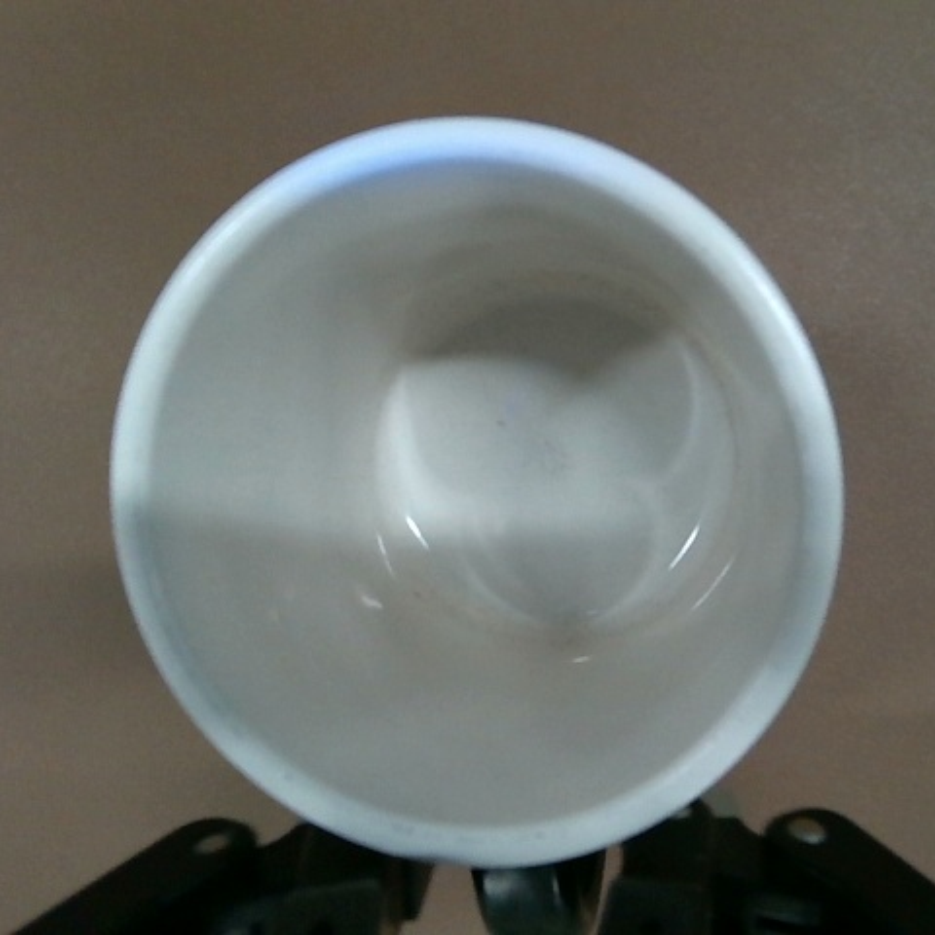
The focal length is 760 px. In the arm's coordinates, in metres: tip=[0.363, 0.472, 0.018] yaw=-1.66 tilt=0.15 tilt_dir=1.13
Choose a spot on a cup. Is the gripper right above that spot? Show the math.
Cup: at (474, 486)
Spot straight below the gripper: (531, 744)
Gap right in the picture ≈ -0.014 m
Gap up in the picture ≈ 0.056 m
Picture right, in the arm's axes = (cos(yaw), sin(yaw)) = (cos(-1.66), sin(-1.66)) = (-0.089, -0.996)
Picture up, in the arm's axes = (-sin(yaw), cos(yaw)) = (0.996, -0.089)
Move = gap right × picture right + gap up × picture up = -0.014 × (-0.089, -0.996) + 0.056 × (0.996, -0.089) = (0.057, 0.009) m
Target = tip + move = (0.363, 0.472) + (0.057, 0.009) = (0.420, 0.481) m
Distance to move = √(0.057² + 0.009²) = 0.058 m
Lined up (within 0.02 m)? 0.058 ≥ 0.02, so no
